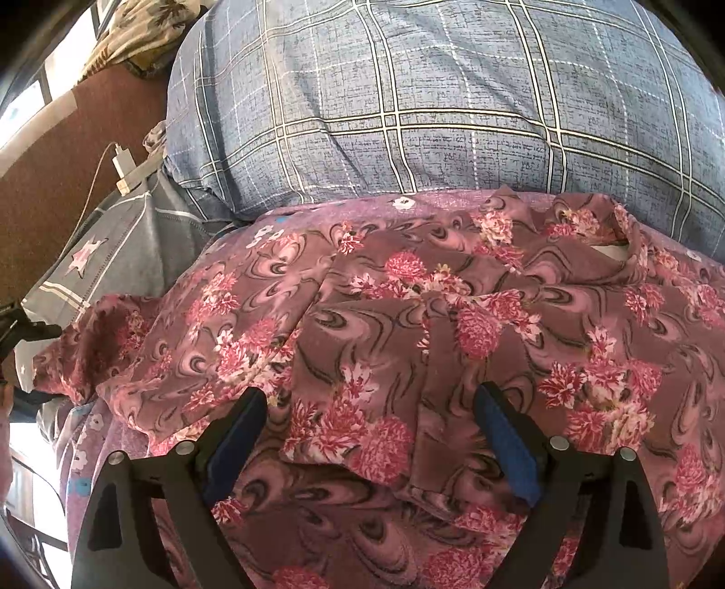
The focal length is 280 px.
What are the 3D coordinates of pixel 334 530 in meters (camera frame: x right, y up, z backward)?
(-0.012, -0.083, -0.080)

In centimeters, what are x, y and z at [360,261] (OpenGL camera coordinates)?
(-0.4, 2.9, -16.9)

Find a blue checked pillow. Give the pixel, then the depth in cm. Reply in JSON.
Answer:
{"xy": [431, 91], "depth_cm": 18.8}

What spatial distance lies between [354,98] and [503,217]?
0.191 meters

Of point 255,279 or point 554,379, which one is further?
point 255,279

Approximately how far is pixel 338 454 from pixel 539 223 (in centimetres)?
17.5

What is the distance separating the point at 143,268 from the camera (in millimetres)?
283

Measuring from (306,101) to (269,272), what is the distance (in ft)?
0.681

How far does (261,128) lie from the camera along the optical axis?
282 millimetres

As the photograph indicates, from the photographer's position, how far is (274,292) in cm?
17.7

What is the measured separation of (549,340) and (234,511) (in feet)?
0.527

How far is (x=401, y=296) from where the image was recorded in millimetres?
144

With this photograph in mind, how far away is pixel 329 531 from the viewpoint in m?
0.080

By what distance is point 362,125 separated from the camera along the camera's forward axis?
0.234m

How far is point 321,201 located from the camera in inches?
12.20

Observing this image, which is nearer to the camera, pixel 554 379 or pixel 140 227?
pixel 554 379

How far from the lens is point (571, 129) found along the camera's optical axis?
147 mm

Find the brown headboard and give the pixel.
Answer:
[55,181]

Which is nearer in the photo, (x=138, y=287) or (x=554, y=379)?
(x=554, y=379)
